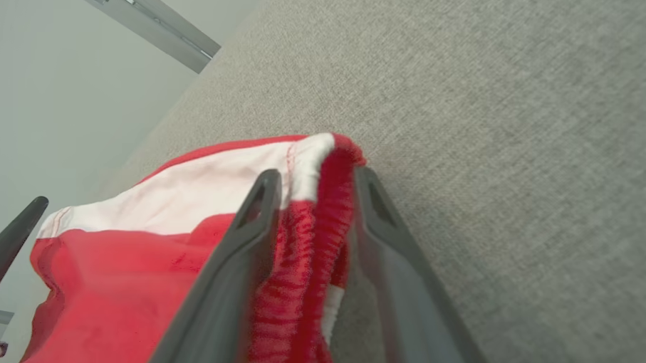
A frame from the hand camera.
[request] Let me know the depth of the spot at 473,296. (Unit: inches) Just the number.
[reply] 3.9
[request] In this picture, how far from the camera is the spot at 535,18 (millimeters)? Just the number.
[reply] 116
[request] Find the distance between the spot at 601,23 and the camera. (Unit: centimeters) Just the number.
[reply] 10.2
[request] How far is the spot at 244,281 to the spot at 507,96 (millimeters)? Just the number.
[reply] 97
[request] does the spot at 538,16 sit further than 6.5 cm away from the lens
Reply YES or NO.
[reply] YES
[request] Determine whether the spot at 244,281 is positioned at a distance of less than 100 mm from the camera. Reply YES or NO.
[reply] YES
